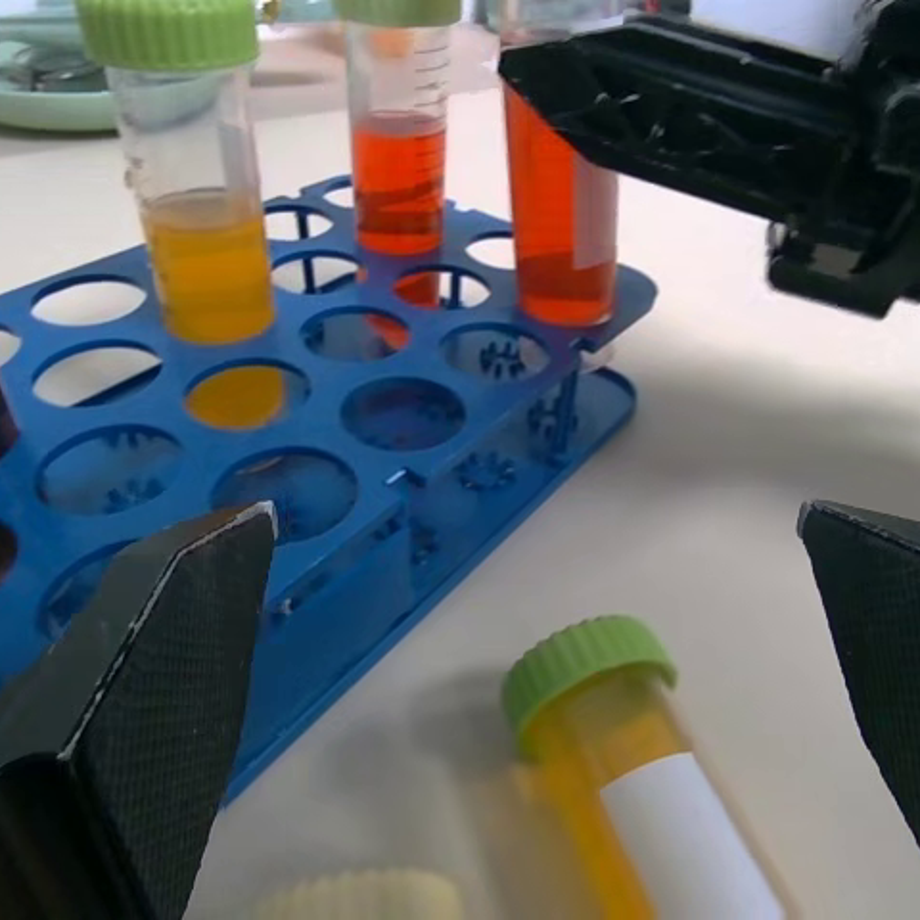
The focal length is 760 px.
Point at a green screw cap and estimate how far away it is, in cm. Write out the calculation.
Pixel: (131, 33)
Opposite edges: (83, 35), (255, 35)
Size in the image = 255 - 83 = 172 px
Real size ≈ 3.3 cm
Distance = focal length · real size / size in the image = 760 · 3.3 / 172 = 14.6 cm
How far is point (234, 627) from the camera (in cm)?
8.7
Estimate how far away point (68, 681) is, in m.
0.061
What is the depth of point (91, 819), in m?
0.058
